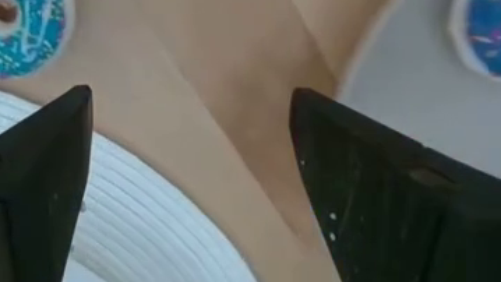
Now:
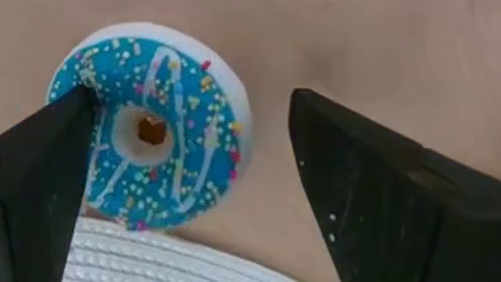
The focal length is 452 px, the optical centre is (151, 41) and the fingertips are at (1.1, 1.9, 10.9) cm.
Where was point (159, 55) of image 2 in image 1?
out of view
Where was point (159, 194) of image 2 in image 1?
[12, 52]
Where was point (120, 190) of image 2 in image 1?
out of view
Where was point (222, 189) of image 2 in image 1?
[54, 44]
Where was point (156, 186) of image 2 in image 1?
[10, 47]
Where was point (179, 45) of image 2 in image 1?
out of view
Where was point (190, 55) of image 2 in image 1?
out of view
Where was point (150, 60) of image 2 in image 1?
out of view
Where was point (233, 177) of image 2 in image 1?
[61, 36]
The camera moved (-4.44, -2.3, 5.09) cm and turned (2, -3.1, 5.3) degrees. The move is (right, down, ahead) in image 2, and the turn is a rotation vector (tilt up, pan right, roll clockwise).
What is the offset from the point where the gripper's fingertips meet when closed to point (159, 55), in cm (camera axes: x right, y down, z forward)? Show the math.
In image 1: out of view, so can't triangulate
Depth by eye ≈ 9.8 cm
Right of the camera = (x - centre x) × depth / focal length = (159 - 151) × 9.8 / 452 = 0.2 cm
Down from the camera = (y - centre y) × depth / focal length = (55 - 41) × 9.8 / 452 = 0.3 cm
Offset = (right, down, depth) - fingertips = (0.2, 0.3, 9.8) - (1.1, 1.9, 10.9) = (-0.9, -1.6, -1.1) cm
Between the fingers? no
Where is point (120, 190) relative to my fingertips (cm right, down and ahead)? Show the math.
In image 1: out of view, so can't triangulate
Depth by eye ≈ 10.7 cm
Right of the camera = (x - centre x) × depth / focal length = (120 - 151) × 10.7 / 452 = -0.7 cm
Down from the camera = (y - centre y) × depth / focal length = (190 - 41) × 10.7 / 452 = 3.5 cm
Offset = (right, down, depth) - fingertips = (-0.7, 3.5, 10.7) - (1.1, 1.9, 10.9) = (-1.8, 1.6, -0.2) cm
Between the fingers? maybe
